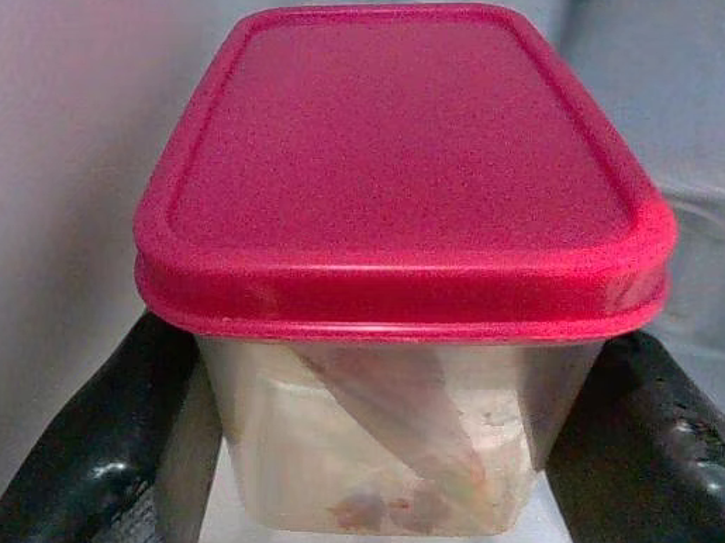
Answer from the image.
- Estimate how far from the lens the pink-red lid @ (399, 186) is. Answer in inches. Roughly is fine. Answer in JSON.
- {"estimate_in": 3}
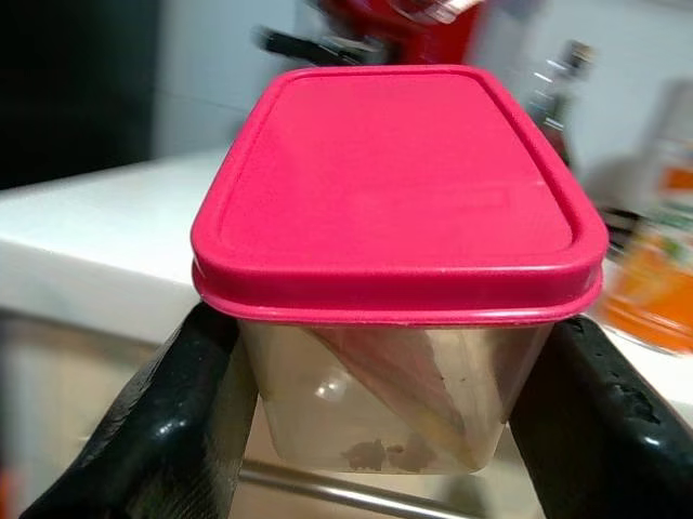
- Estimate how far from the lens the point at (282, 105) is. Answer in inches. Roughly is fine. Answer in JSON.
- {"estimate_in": 4}
